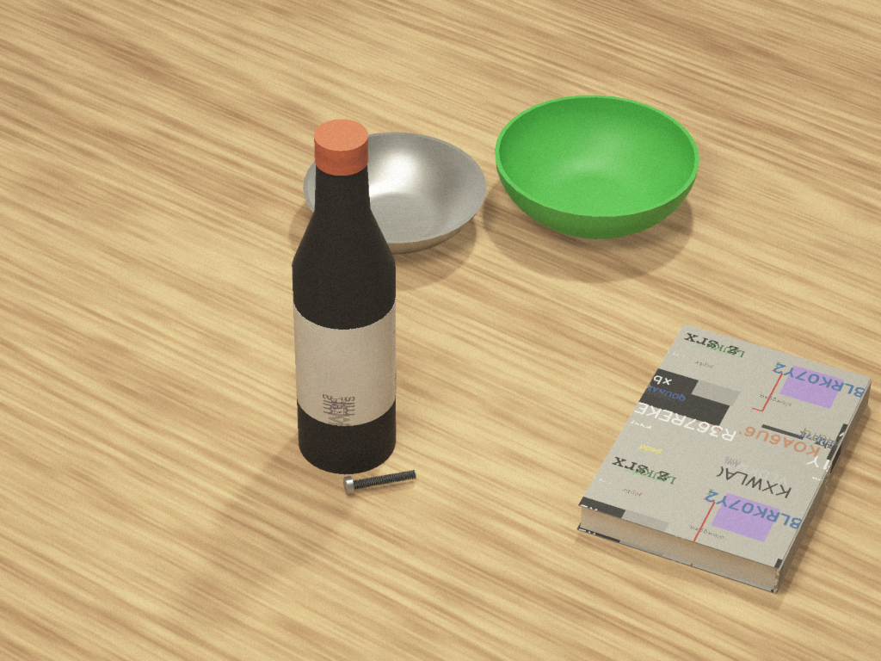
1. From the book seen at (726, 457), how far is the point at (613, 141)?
0.33 meters
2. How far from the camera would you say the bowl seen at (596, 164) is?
1.72 meters
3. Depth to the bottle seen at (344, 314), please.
1.41 meters
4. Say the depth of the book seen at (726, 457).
1.47 meters
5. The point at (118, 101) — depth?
1.78 meters
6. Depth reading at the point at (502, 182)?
1.65 meters
